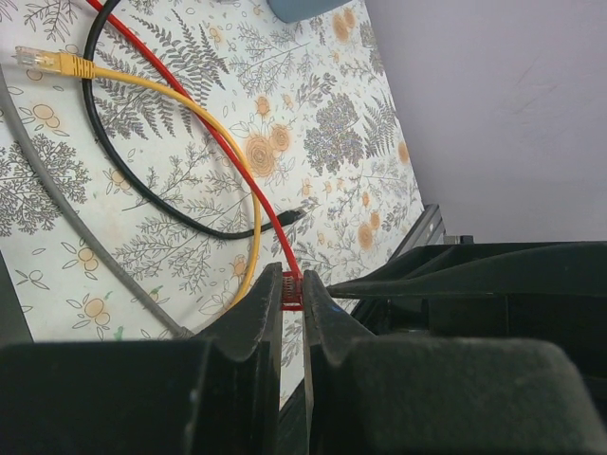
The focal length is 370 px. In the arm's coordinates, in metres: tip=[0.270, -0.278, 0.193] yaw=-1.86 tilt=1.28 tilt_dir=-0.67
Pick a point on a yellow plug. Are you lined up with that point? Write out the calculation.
Yellow plug: pixel (32, 59)
Spot straight below the gripper: (102, 290)
Error right in the picture ≈ -0.063 m
Error up in the picture ≈ 0.142 m
Picture right, in the arm's axes = (cos(yaw), sin(yaw)) = (cos(-1.86), sin(-1.86)) = (-0.285, -0.958)
Picture up, in the arm's axes = (-sin(yaw), cos(yaw)) = (0.958, -0.285)
Move = error right × picture right + error up × picture up = -0.063 × (-0.285, -0.958) + 0.142 × (0.958, -0.285) = (0.154, 0.020) m
Goal = tip + move = (0.270, -0.278) + (0.154, 0.020) = (0.424, -0.258) m
Distance to move = √(0.154² + 0.020²) = 0.155 m
Lined up (within 0.02 m)? 0.155 ≥ 0.02, so no
